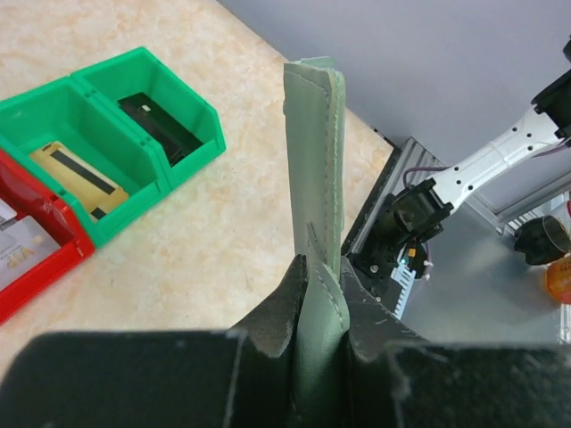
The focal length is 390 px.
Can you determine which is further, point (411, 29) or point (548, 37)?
point (411, 29)

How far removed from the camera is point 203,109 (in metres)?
0.572

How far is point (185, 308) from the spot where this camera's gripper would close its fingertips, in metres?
0.391

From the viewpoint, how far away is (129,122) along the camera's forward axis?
50.0 centimetres

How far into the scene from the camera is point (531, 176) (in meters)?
0.793

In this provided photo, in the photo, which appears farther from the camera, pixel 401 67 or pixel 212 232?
pixel 401 67

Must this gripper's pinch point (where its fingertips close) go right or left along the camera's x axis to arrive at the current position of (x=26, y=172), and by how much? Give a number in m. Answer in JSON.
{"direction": "left", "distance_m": 0.282}

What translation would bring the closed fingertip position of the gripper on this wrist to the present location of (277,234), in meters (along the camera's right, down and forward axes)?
(-0.025, 0.012, 0.462)

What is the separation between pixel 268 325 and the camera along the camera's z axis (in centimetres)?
8.6

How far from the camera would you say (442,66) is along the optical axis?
75.2 centimetres

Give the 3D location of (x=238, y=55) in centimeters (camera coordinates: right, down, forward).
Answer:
(-9.1, -31.3, 77.3)

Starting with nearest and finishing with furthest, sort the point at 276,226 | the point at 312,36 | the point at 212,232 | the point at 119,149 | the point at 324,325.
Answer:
the point at 324,325 < the point at 119,149 < the point at 212,232 < the point at 276,226 < the point at 312,36

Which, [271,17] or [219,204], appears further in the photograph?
[271,17]

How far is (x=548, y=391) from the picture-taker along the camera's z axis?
2.9cm

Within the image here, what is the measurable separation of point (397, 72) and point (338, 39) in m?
0.146

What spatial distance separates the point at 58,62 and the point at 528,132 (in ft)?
2.264

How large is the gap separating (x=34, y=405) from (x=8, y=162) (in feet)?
1.554

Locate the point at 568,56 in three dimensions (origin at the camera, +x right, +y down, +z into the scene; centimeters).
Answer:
(25.9, -14.4, 32.6)

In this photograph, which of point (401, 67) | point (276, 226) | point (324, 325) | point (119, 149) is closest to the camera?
point (324, 325)

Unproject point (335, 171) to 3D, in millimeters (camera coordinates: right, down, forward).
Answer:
(12, -10, 92)

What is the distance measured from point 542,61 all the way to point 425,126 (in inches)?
10.17

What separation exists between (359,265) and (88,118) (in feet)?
1.473

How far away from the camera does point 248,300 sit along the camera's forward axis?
21.23 inches

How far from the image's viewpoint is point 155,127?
58.6 centimetres

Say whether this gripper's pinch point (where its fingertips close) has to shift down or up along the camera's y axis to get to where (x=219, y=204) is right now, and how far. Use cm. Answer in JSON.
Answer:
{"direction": "up", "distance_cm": 3.3}

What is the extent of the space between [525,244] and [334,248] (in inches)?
36.01

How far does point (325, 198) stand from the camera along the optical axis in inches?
3.82
